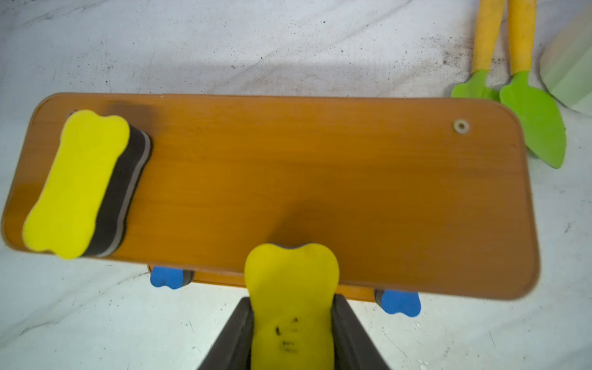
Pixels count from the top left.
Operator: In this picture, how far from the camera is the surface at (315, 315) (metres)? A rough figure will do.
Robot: 0.08 m
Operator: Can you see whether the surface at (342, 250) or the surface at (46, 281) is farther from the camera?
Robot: the surface at (46, 281)
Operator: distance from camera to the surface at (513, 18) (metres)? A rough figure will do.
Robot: 0.27 m
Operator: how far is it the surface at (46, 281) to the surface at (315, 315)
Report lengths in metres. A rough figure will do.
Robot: 0.39 m
